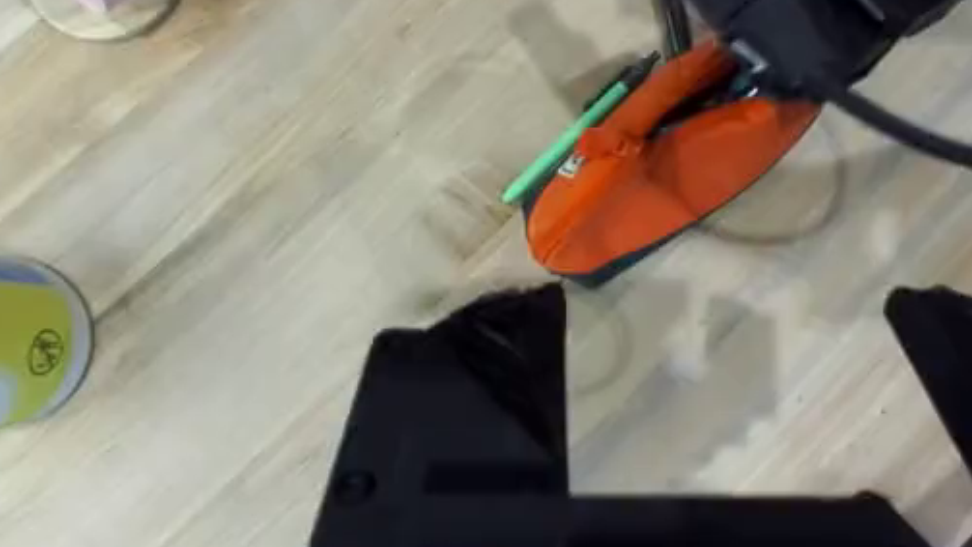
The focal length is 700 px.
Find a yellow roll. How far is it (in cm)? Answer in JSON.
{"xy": [12, 360], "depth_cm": 38.2}
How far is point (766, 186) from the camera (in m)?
0.480
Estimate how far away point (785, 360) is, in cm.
46.6
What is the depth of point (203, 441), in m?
0.447
